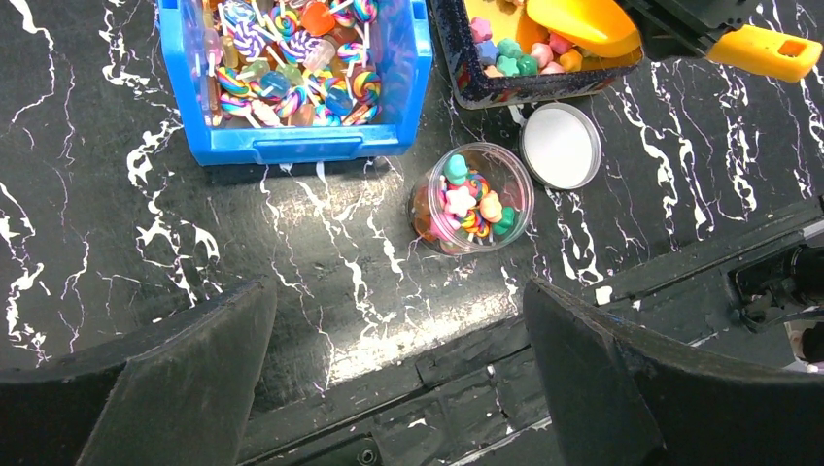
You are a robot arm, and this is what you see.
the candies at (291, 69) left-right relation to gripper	Left.
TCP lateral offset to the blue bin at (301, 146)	Left 6.9 cm.
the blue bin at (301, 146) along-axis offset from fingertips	15.3 cm.
